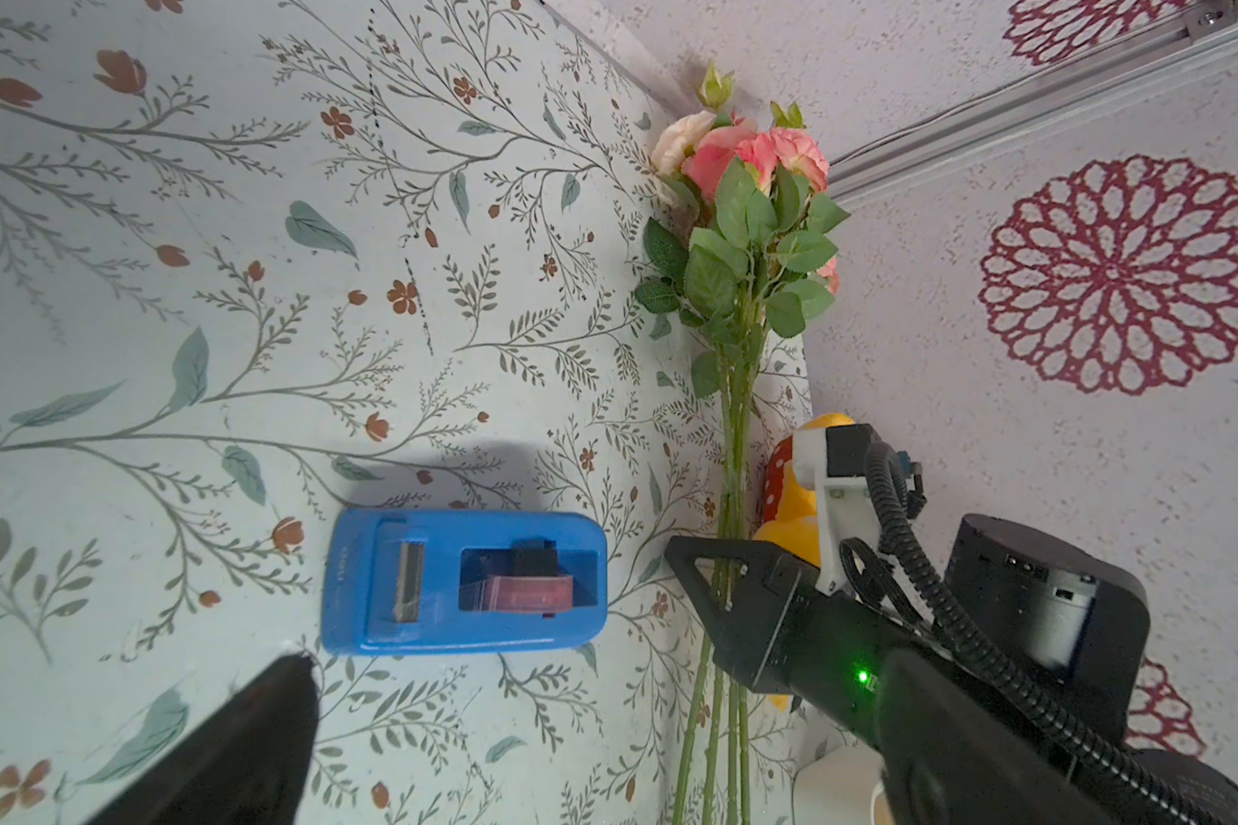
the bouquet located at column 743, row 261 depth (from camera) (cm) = 43.8
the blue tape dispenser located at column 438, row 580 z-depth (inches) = 9.0
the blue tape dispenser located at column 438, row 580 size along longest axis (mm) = 115
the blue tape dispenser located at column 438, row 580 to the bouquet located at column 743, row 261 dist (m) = 0.303
